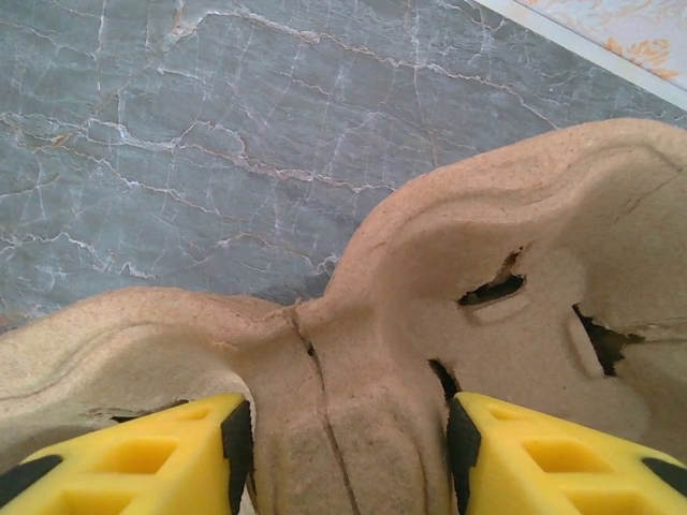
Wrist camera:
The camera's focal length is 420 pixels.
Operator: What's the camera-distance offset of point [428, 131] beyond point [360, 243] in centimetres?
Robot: That's about 12.4 centimeters.
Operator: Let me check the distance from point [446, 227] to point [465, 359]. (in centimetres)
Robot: They're about 4.6 centimeters apart.
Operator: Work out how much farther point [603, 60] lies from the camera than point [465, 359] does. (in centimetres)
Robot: It's 10.4 centimeters deeper.
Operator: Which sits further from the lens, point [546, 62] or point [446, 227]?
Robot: Farther: point [546, 62]
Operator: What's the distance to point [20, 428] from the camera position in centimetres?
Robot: It's roughly 8.5 centimeters from the lens.
